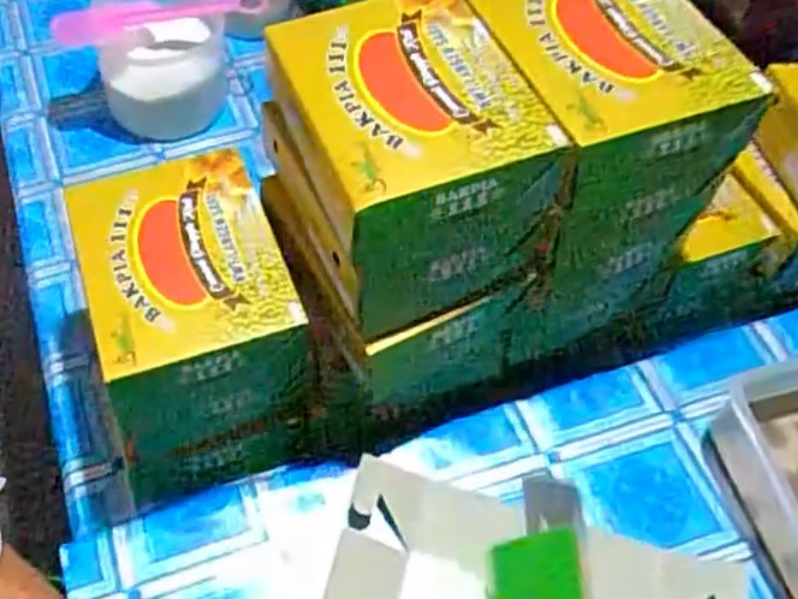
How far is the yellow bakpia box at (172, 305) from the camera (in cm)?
61.2
